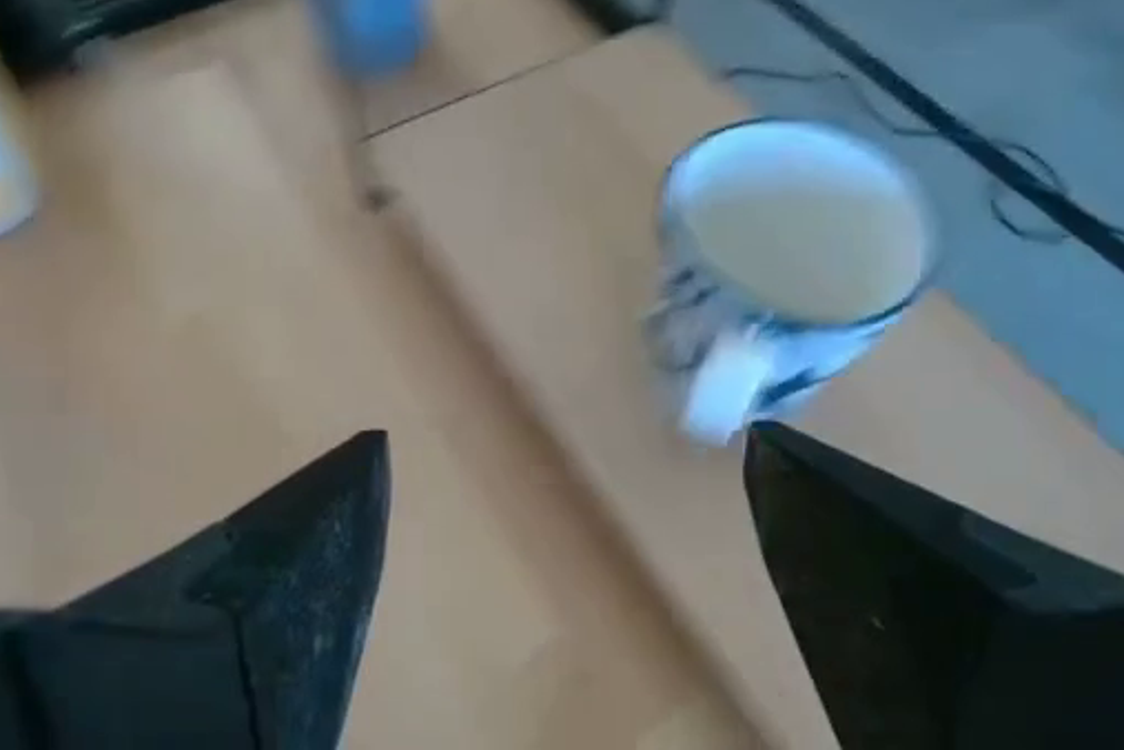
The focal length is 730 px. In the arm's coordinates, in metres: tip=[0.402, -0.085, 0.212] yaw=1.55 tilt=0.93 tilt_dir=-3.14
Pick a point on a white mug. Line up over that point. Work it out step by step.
White mug: at (794, 251)
Spot straight below the gripper: (535, 690)
Error right in the picture ≈ 0.082 m
Error up in the picture ≈ 0.106 m
Picture right, in the arm's axes = (cos(yaw), sin(yaw)) = (cos(1.55), sin(1.55)) = (0.021, 1.000)
Picture up, in the arm's axes = (-sin(yaw), cos(yaw)) = (-1.000, 0.021)
Move = error right · picture right + error up · picture up = 0.082 · (0.021, 1.000) + 0.106 · (-1.000, 0.021) = (-0.104, 0.084) m
Target = tip + move = (0.402, -0.085) + (-0.104, 0.084) = (0.298, -0.001) m
Distance to move = √((-0.104)² + 0.084²) = 0.134 m
Lined up to begin with (within 0.02 m)? 0.134 ≥ 0.02, so no
